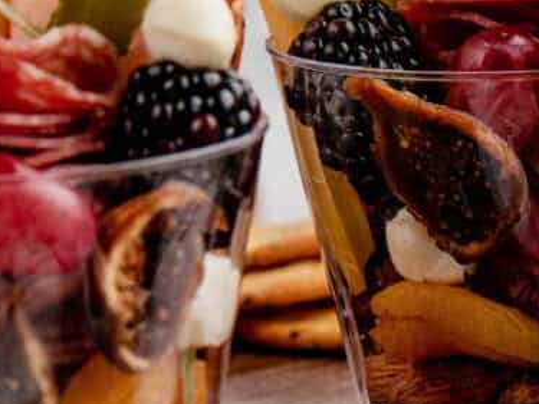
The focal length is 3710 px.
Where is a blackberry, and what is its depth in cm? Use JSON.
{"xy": [328, 94], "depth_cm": 62.0}
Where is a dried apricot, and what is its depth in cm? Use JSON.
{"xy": [457, 325], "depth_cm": 62.2}
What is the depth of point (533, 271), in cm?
61.4
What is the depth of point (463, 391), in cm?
63.4
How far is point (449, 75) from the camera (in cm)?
61.0
